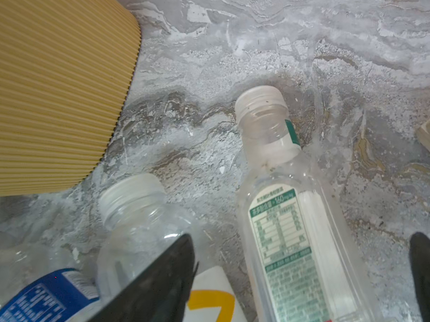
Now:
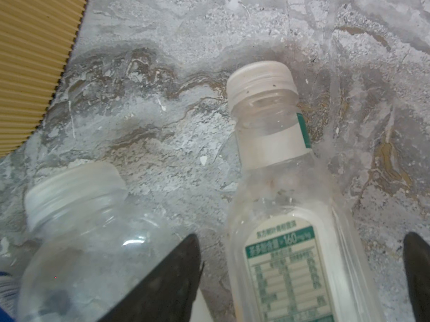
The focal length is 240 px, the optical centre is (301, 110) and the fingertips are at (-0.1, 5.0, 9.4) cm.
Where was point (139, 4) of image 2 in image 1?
[172, 61]
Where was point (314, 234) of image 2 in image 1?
[295, 194]
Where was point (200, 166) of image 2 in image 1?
[219, 174]
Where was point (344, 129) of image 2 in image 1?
[327, 132]
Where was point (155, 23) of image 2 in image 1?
[183, 73]
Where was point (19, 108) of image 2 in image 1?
[87, 144]
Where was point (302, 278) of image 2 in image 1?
[288, 224]
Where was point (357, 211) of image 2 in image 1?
[344, 196]
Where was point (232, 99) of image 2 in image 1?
[238, 116]
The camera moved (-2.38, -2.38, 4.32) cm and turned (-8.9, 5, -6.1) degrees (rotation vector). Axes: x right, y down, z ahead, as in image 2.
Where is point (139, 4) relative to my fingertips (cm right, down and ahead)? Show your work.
Match in image 1: (172, 61)
Lens distortion: small
Corrected for the turn = (172, 61) rotated by (8.9, -5, 6.1) degrees = (145, 0)
Disparity in x = 145 - 139 = 6 px, too small to triangulate
Depth ≈ 18.4 cm
Right of the camera ≈ -12.4 cm
Down from the camera ≈ -7.6 cm
Offset = (right, down, depth) - fingertips = (-12.4, -7.6, 18.4) - (-0.1, 5.0, 9.4) = (-12.3, -12.6, 9.0) cm
Between the fingers? no
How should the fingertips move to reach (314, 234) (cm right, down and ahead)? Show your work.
Match in image 1: (295, 194)
Lens distortion: small
Corrected for the turn = (295, 194) rotated by (8.9, -5, 6.1) degrees = (268, 152)
Disparity in y = 152 - 234 = -82 px
Pixels from centre = 152 - 110 = 42 px
Depth = (focal length · move down - pixels from centre · move ahead) / disparity = (240 · (-2.38) - 42 · 4.32) / (-82) = (-571.2 - 181.44) / (-82) = -752.64 / (-82) = 9.2 cm
Right of the camera ≈ 0.5 cm
Down from the camera ≈ 4.5 cm
Offset = (right, down, depth) - fingertips = (0.5, 4.5, 9.2) - (-0.1, 5.0, 9.4) = (0.6, -0.5, -0.2) cm
Between the fingers? yes
